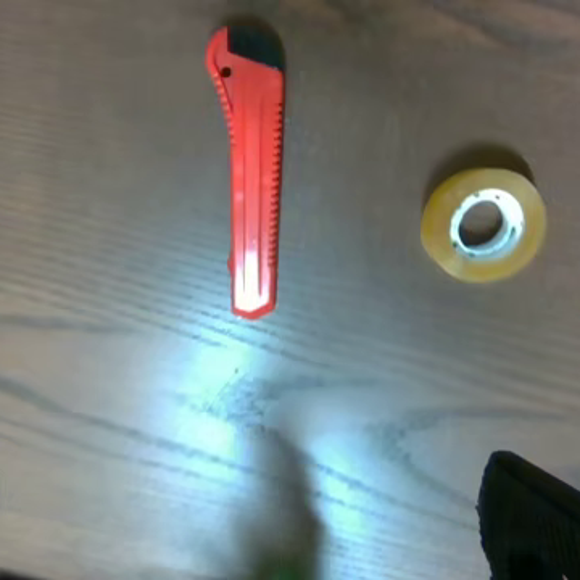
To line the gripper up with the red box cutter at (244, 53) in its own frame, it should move 1 cm right and 6 cm up.
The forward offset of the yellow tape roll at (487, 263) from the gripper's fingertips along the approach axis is 17 cm.
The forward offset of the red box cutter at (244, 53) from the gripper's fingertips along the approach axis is 20 cm.
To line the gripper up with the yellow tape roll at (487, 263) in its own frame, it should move 13 cm right and 3 cm down.
